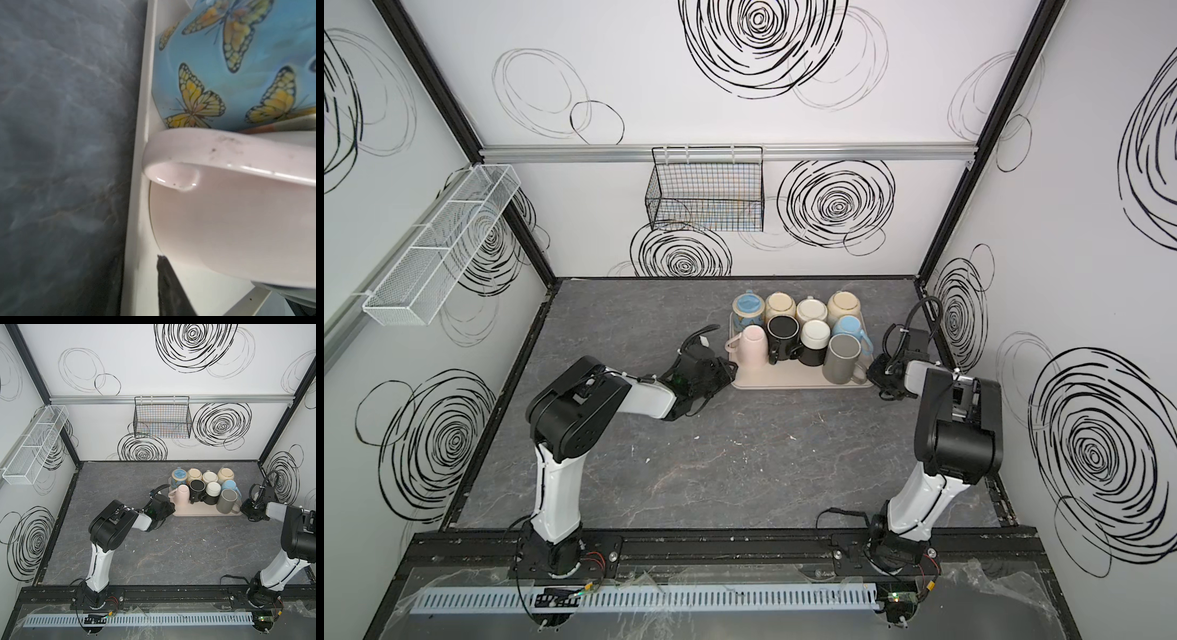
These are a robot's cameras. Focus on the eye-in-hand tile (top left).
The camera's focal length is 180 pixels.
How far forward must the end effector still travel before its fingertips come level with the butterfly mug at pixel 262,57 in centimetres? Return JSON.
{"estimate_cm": 2.9}

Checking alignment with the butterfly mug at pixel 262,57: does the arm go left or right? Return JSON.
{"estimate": "right"}

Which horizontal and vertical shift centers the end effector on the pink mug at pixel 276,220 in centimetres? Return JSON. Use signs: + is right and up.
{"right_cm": 5.2, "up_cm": 3.8}

